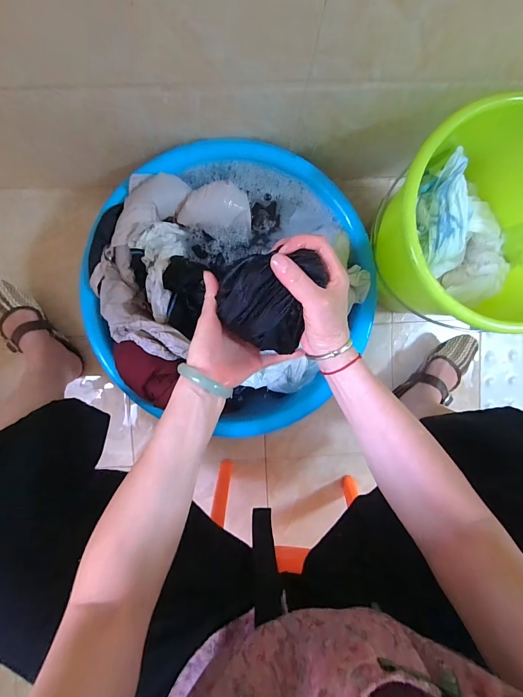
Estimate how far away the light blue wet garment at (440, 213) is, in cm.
55.6
